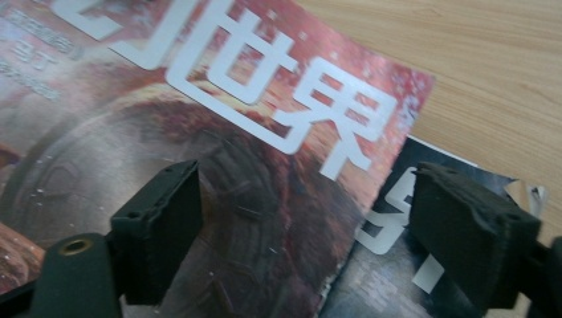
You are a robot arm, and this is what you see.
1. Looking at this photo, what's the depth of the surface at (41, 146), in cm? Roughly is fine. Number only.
10
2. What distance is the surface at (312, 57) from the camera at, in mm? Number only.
118
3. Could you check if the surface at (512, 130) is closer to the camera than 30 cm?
Yep
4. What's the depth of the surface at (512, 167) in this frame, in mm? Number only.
144
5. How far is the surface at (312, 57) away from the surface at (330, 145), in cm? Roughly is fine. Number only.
4
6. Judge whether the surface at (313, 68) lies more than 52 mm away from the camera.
Yep
